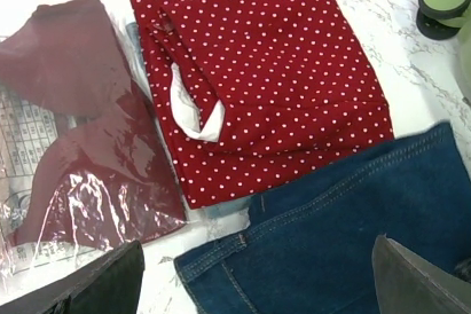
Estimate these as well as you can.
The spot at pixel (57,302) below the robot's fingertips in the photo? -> Yes.
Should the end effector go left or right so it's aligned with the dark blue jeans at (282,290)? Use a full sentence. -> For alignment with the dark blue jeans at (282,290), the direction of travel is right.
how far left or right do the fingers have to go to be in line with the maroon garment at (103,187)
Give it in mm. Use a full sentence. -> The lateral offset of the maroon garment at (103,187) from the gripper fingertips is 143 mm left.
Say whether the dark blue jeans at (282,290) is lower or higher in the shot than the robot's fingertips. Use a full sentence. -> In the shot, the dark blue jeans at (282,290) appears lower than the robot's fingertips.
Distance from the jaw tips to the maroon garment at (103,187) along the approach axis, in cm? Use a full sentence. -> The axial distance from the jaws to the maroon garment at (103,187) is 18.5 cm.
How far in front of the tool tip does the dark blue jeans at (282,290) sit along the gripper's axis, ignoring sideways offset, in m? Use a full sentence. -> For the fingertips to be even with the dark blue jeans at (282,290), the arm must advance 0.092 m.
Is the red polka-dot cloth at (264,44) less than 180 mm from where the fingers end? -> No
